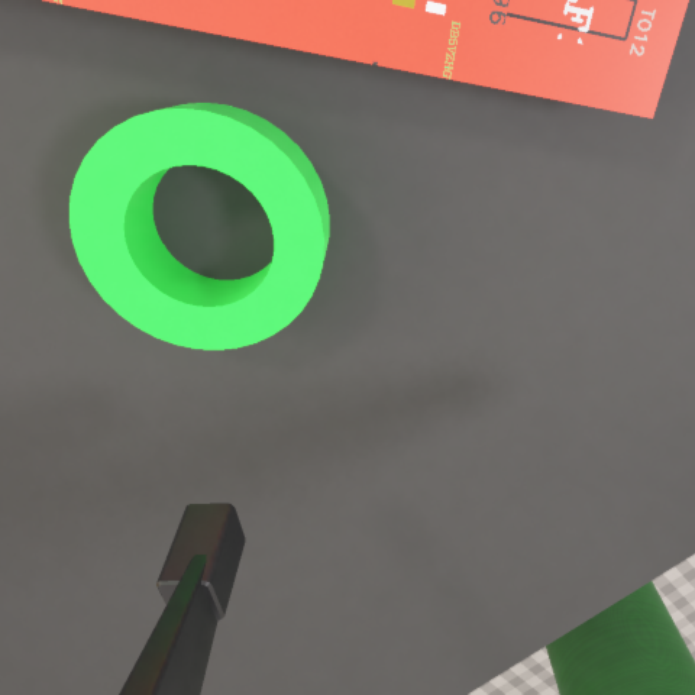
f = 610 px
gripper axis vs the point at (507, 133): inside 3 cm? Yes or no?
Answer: no
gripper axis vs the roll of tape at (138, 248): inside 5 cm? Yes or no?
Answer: no
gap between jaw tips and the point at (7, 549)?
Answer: ~15.8 cm
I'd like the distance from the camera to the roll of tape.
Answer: ~13.9 cm
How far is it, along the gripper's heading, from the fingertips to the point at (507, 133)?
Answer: ~7.2 cm
